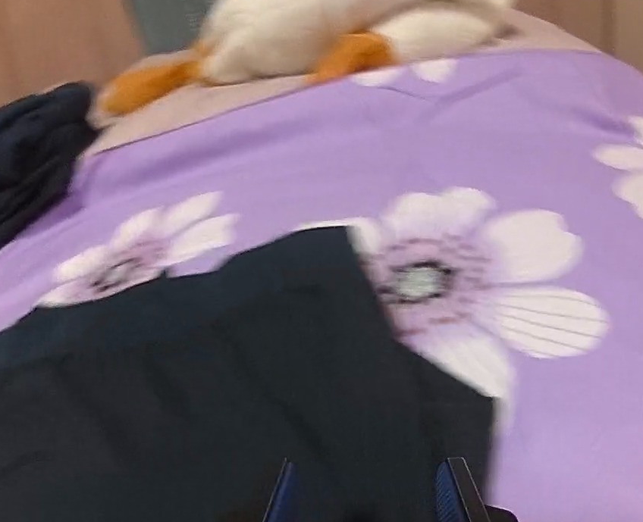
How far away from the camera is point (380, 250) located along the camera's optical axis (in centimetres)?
35.1

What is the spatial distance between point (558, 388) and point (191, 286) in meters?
0.258

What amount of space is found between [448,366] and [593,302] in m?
0.105

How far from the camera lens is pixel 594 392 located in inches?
8.06

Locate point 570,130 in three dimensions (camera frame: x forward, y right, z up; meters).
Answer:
(0.455, 0.267, 0.157)

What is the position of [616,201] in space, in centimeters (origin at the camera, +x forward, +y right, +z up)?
(33.7, 24.4, 6.1)

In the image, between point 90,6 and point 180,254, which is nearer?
point 180,254

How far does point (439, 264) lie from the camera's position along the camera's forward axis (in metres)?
0.321

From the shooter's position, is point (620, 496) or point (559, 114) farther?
point (559, 114)

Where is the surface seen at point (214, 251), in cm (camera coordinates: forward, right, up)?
(41.4, -9.6, 1.1)

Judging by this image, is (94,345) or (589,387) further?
(94,345)

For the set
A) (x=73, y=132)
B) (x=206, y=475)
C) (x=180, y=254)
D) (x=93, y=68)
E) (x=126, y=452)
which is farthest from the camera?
(x=93, y=68)

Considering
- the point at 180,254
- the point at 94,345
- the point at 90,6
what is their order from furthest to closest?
1. the point at 90,6
2. the point at 180,254
3. the point at 94,345

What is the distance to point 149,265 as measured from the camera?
16.82 inches

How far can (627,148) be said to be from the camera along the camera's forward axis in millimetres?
408

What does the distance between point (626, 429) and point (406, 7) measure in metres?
0.593

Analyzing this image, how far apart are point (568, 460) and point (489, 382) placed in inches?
2.41

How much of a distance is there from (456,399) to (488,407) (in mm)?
16

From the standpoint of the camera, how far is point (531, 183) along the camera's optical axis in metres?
0.384

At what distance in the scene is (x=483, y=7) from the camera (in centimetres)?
59.4

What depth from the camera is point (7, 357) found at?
35.0 cm

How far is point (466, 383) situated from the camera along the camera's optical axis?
226 millimetres

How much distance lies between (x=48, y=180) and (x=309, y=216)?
0.429 meters
